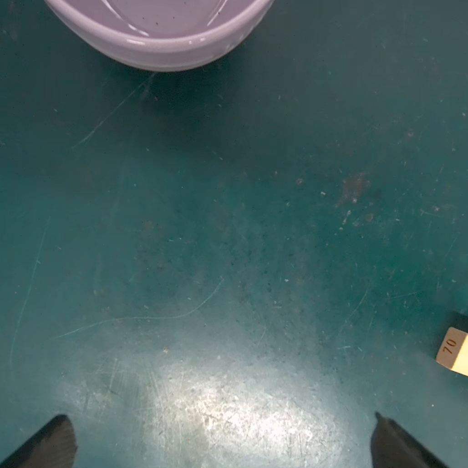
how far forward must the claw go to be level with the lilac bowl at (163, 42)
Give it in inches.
It's 2.9 inches.
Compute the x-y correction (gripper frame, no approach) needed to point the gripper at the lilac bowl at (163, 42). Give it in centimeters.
It's 2.2 centimeters to the left and 10.6 centimeters up.
